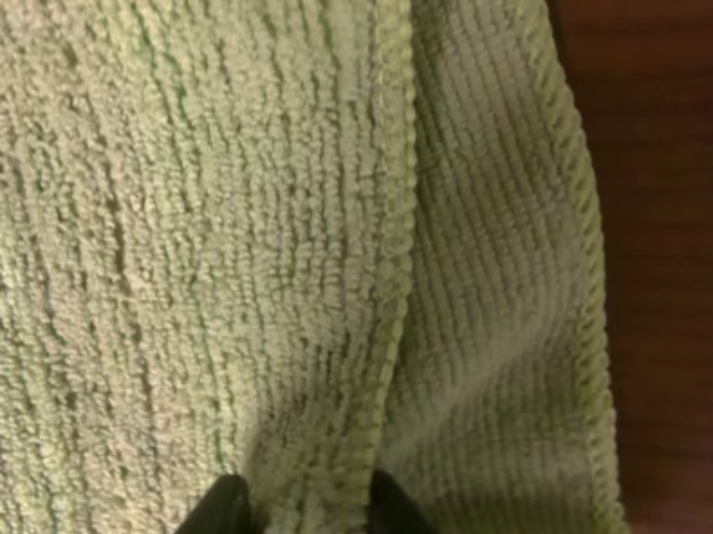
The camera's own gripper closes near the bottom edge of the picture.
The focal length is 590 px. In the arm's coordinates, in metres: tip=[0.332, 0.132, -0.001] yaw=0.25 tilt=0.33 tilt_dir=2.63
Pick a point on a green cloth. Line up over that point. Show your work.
Green cloth: pixel (92, 242)
Going straight down, the gripper lands at: (308, 491)
Gap right in the image ~ -0.035 m
Gap up in the image ~ 0.043 m
Image right, in the arm's axes = (cos(yaw), sin(yaw)) = (cos(0.25), sin(0.25)) = (0.969, 0.247)
Image up, in the arm's axes = (-sin(yaw), cos(yaw)) = (-0.247, 0.969)
Move = gap right * image right + gap up * image up = -0.035 * (0.969, 0.247) + 0.043 * (-0.247, 0.969) = (-0.045, 0.033) m
New position = tip + move = (0.332, 0.132) + (-0.045, 0.033) = (0.287, 0.165) m
Distance to move = sqrt((-0.045)**2 + 0.033**2) = 0.056 m
Lined up already (within 0.02 m)? 0.056 >= 0.02, so no
